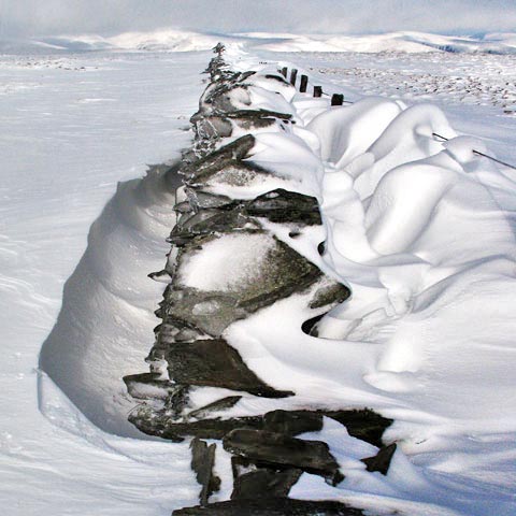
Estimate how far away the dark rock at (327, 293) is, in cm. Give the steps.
Edges: (309, 303), (350, 293)
True size: about 25.3 cm
Size in the image = sqrt((350 - 309)^2 + (303 - 293)^2) = 42 px
Focal length: about 590 px
Distance = focal length * true size / size in the image = 590 * 25.3 / 42 = 355.4 cm
